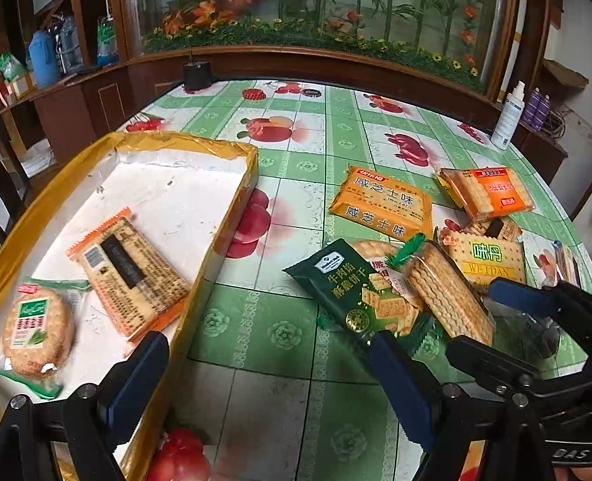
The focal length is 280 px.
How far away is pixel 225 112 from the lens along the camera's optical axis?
15.38 inches

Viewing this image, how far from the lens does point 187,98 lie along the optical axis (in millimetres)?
440

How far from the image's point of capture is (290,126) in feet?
1.21

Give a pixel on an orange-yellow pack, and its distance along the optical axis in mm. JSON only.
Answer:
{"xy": [382, 200], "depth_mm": 241}

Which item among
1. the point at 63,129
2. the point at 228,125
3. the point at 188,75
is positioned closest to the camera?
the point at 228,125

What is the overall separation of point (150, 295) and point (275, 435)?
11.6 cm

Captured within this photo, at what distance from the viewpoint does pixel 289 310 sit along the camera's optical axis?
18.4 cm

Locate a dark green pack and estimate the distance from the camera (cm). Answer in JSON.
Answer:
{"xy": [360, 294], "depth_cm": 16.4}

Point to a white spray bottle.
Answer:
(510, 116)

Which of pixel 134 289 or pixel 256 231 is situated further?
pixel 256 231

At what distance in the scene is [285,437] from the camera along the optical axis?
12.7 centimetres

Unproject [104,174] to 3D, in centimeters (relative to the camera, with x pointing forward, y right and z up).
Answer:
(25.1, -21.5, 7.9)

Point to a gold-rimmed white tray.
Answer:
(233, 223)

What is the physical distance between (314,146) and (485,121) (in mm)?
1317

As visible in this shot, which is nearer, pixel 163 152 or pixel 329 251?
pixel 329 251

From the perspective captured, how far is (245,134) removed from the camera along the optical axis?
34.3cm

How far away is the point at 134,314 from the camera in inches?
5.68

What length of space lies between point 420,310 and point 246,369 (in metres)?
0.12

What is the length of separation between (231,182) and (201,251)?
0.09 metres

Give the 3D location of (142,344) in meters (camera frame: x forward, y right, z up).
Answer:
(0.085, -0.056, -0.038)

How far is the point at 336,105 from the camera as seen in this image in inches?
17.61

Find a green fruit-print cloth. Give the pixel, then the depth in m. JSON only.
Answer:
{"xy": [305, 455], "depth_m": 0.121}

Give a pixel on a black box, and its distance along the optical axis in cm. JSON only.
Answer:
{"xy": [197, 74], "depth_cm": 44.9}
